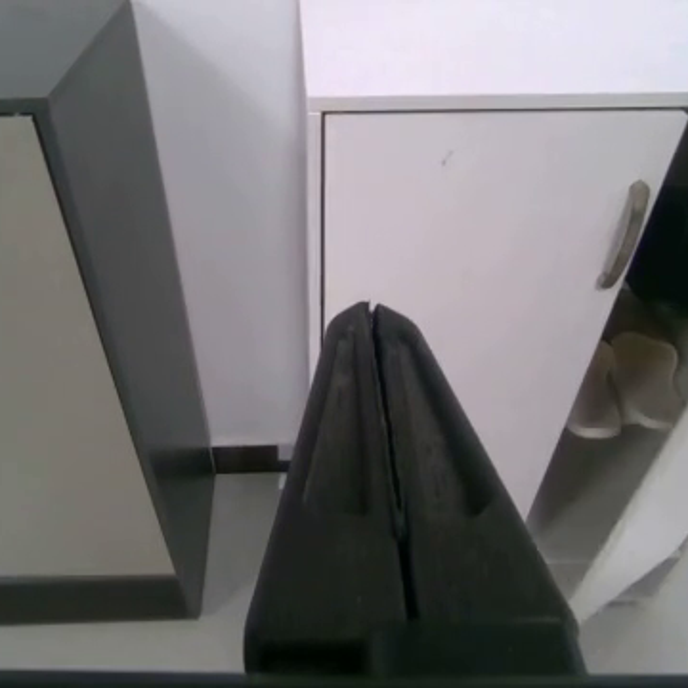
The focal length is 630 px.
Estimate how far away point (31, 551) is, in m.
0.78
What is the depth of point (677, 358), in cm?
79.0
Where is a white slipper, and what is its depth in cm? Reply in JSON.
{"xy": [648, 356], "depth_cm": 79.6}
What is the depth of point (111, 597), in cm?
91.3
